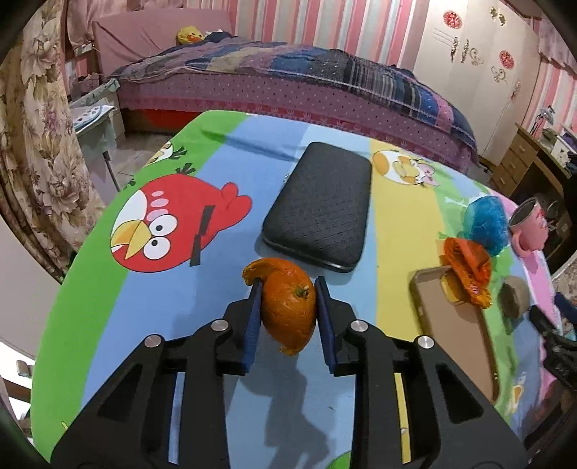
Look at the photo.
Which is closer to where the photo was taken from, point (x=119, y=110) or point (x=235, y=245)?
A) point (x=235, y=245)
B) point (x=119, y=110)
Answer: A) point (x=235, y=245)
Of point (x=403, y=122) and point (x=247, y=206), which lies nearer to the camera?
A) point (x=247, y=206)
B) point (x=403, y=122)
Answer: A) point (x=247, y=206)
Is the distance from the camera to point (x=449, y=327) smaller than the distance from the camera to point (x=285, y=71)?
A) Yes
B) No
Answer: A) Yes
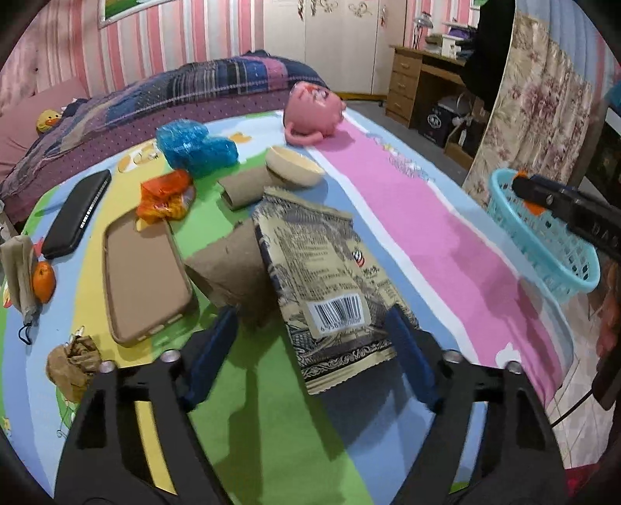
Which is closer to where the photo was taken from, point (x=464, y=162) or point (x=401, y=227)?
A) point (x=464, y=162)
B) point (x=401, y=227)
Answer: B) point (x=401, y=227)
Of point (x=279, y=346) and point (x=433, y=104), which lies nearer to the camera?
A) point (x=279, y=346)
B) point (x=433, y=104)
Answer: A) point (x=279, y=346)
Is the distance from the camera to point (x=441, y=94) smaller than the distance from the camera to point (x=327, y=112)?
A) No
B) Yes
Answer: A) No
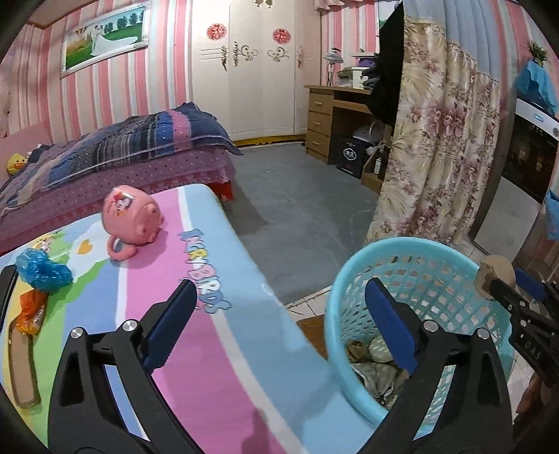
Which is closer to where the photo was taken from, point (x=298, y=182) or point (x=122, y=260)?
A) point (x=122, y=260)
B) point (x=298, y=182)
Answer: A) point (x=122, y=260)
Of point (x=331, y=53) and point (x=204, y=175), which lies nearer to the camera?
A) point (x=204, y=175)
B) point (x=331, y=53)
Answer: A) point (x=204, y=175)
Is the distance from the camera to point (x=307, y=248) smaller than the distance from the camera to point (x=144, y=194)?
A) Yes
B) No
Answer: B) No
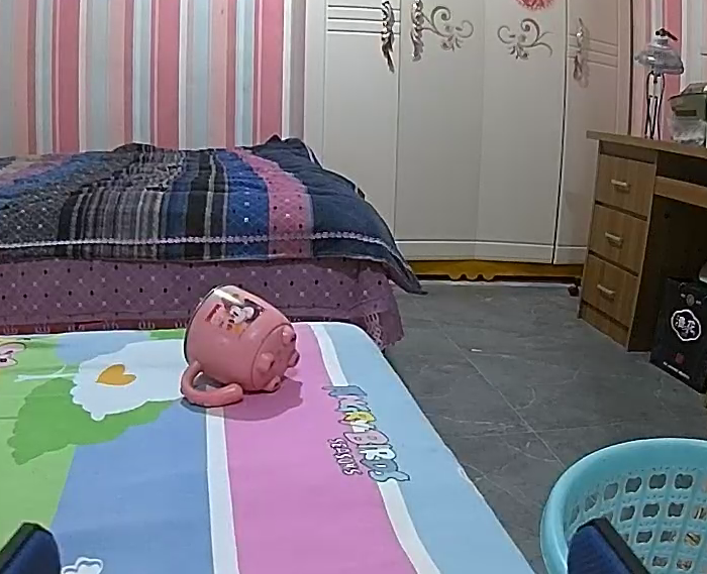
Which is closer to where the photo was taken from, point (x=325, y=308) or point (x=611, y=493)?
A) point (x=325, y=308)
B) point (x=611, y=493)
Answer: B) point (x=611, y=493)
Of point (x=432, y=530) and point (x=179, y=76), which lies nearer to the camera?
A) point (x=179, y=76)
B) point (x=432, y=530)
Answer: B) point (x=432, y=530)
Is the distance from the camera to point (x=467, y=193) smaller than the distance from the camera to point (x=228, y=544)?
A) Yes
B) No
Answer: B) No
